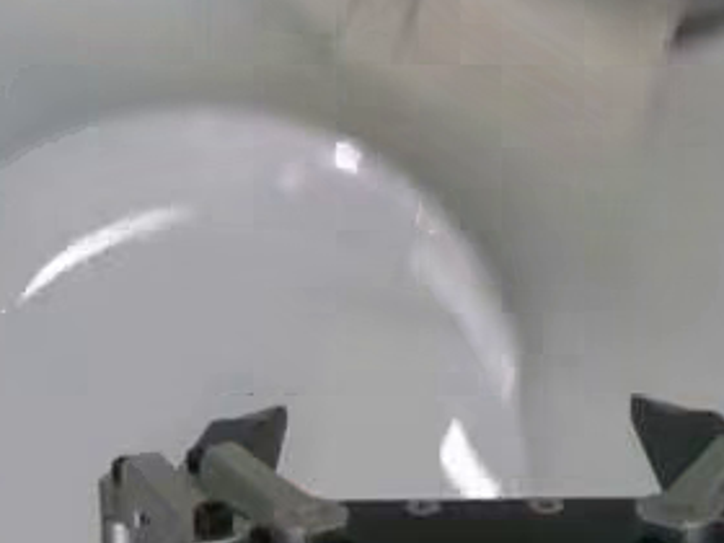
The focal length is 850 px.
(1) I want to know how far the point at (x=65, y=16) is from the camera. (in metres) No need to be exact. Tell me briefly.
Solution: About 0.39 m from the camera.
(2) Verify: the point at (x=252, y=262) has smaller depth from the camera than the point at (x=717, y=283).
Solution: yes
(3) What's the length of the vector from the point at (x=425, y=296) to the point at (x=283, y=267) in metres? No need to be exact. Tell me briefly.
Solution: Just about 0.07 m.
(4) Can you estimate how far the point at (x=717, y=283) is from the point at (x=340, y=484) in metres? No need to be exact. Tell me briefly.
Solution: 0.25 m or so.
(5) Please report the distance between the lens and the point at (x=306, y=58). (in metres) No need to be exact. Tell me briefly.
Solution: Roughly 0.42 m.
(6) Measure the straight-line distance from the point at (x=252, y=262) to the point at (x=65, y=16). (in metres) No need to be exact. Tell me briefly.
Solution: 0.14 m
